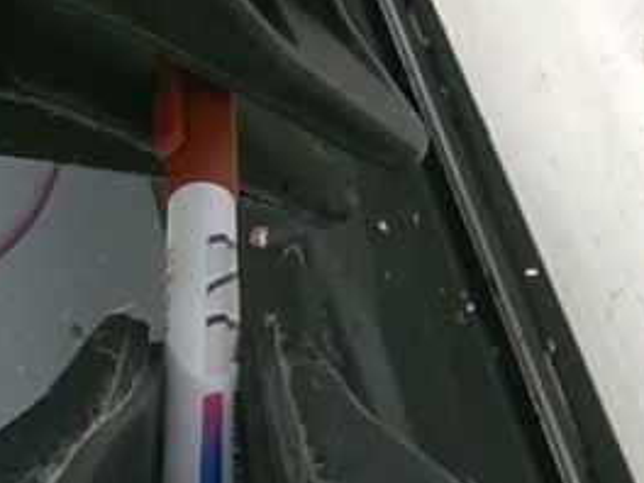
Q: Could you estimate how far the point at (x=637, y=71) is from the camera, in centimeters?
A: 30.8 cm
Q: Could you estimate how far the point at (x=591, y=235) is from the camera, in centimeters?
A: 31.5 cm
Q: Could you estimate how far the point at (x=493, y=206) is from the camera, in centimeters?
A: 34.1 cm
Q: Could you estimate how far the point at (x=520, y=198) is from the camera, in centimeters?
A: 33.3 cm
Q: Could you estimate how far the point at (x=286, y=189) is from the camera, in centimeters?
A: 19.3 cm
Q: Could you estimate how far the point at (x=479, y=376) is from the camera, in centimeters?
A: 34.0 cm
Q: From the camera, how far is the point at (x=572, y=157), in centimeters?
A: 32.1 cm
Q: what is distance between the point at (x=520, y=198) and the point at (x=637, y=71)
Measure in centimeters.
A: 5.1 cm
